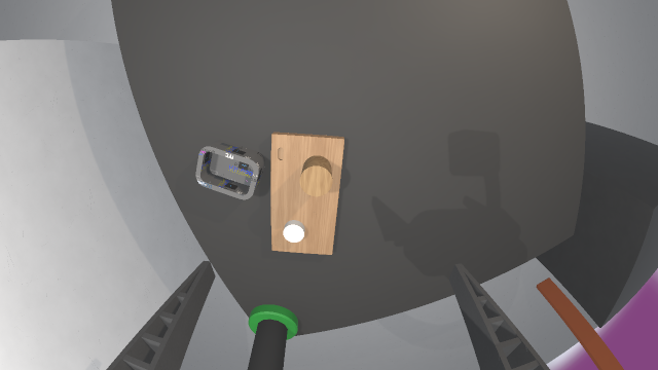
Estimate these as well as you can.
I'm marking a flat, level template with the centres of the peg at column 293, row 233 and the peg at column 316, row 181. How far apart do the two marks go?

Roughly 8.7 cm

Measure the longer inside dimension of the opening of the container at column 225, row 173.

Roughly 6.3 cm

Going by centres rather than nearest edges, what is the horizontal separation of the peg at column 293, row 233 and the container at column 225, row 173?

Roughly 11.3 cm

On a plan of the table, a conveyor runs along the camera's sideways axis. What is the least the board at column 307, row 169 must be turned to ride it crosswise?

Roughly 8 deg

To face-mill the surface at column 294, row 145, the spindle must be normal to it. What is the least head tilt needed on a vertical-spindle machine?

Roughly 0 deg

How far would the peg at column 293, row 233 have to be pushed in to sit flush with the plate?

Roughly 1.2 cm

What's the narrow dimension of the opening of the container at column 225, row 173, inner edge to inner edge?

Roughly 3.9 cm

